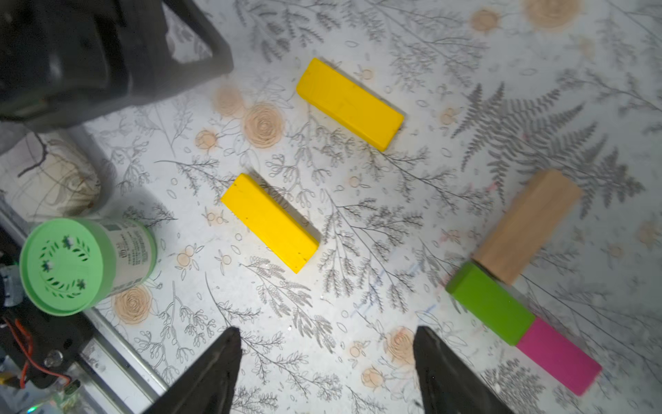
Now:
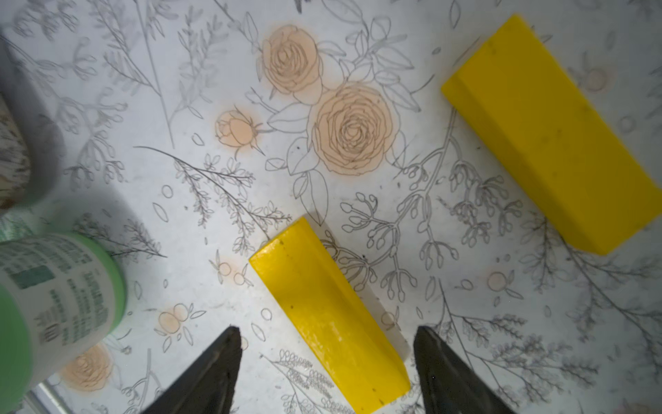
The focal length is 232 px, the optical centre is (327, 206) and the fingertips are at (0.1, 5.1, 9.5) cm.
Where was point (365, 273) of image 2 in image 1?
[286, 196]
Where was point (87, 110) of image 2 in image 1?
[127, 150]
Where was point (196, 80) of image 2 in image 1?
[182, 121]
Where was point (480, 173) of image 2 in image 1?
[329, 129]
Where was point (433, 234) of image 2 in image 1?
[315, 166]
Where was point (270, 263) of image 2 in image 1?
[231, 197]
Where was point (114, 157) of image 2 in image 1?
[144, 170]
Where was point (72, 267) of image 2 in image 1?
[128, 227]
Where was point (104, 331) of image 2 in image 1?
[145, 271]
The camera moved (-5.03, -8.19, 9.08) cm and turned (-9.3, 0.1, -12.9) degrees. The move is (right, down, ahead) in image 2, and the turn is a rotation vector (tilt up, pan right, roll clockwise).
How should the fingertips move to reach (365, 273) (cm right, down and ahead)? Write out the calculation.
Same point in image 1: (286, 196)
Lens distortion: small
Without the rotation = (286, 196) rotated by (9.3, -0.1, 12.9) degrees = (292, 149)
Parallax in y = 149 - 273 = -124 px
Pixels from centre = 149 - 206 = -57 px
Depth = (focal length * move down - pixels from centre * move ahead) / parallax = (232 * (-8.19) - (-57) * 9.08) / (-124) = (-1900.08 - (-517.56)) / (-124) = -1382.52 / (-124) = 11.1 cm
Right of the camera ≈ 1.8 cm
Down from the camera ≈ 2.9 cm
Offset = (right, down, depth) - fingertips = (1.8, 2.9, 11.1) - (0.1, 5.1, 9.5) = (1.7, -2.2, 1.6) cm
Is that point where the fingertips would close? no
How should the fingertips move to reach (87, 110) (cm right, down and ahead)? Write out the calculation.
Same point in image 1: (127, 150)
Lens distortion: small
Without the rotation = (127, 150) rotated by (9.3, -0.1, 12.9) degrees = (135, 60)
Parallax in y = 60 - 110 = -50 px
Pixels from centre = 60 - 206 = -146 px
Depth = (focal length * move down - pixels from centre * move ahead) / parallax = (232 * (-8.19) - (-146) * 9.08) / (-50) = (-1900.08 - (-1325.68)) / (-50) = -574.4 / (-50) = 11.5 cm
Right of the camera ≈ -12.0 cm
Down from the camera ≈ -4.4 cm
Offset = (right, down, depth) - fingertips = (-12.0, -4.4, 11.5) - (0.1, 5.1, 9.5) = (-12.1, -9.5, 2.0) cm
Is that point where the fingertips would close? no
